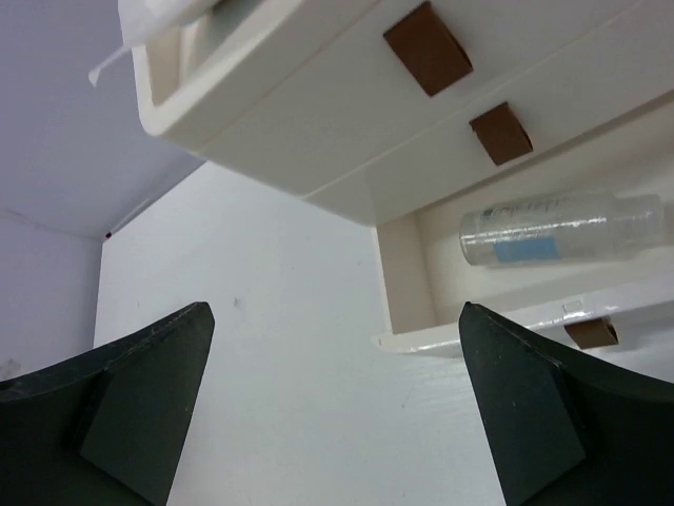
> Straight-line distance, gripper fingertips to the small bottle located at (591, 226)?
19 cm
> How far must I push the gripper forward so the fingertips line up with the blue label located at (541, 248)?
10 cm
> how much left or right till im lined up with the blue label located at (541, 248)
Right 13 cm
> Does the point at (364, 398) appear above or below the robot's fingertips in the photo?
Below
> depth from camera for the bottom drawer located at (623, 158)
28 cm
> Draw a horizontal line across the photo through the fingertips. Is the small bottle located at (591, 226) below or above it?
Above
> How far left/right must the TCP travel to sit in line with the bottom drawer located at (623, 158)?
Right 20 cm
